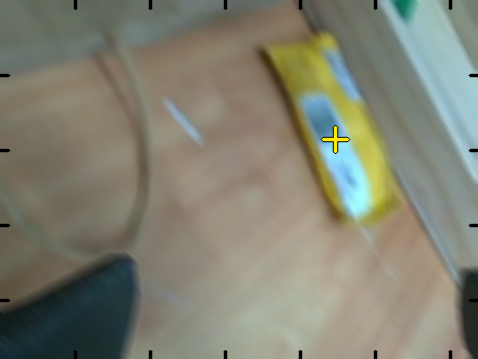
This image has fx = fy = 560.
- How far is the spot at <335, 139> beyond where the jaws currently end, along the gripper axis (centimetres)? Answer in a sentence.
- To be level with the spot at <335, 139>, the gripper must still advance 16.8 cm.
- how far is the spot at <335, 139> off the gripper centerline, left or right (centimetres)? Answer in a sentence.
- The off-center distance of the spot at <335, 139> from the gripper centerline is 2.0 cm to the right.
